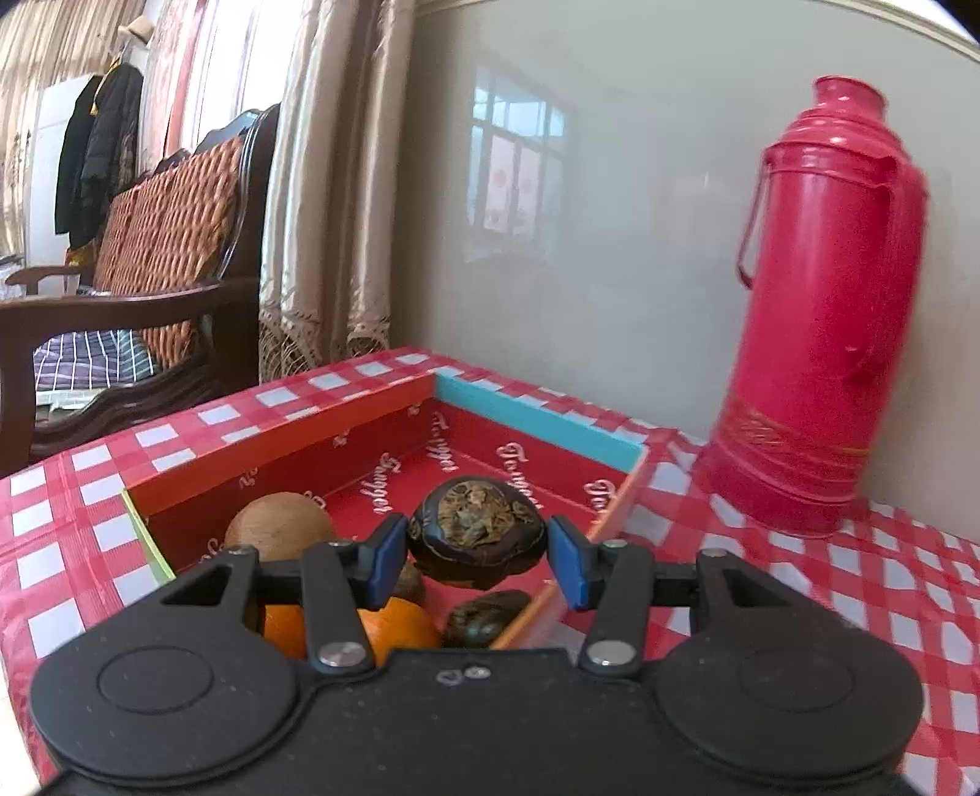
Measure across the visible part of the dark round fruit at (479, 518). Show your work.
Physical size ~ 3.1 cm
Endpoints: (469, 586), (486, 478)
Apparent size = sqrt((486 - 469)**2 + (586 - 478)**2) = 109 px
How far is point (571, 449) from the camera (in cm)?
29.2
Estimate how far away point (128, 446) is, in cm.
28.5
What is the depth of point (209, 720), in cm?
3.8
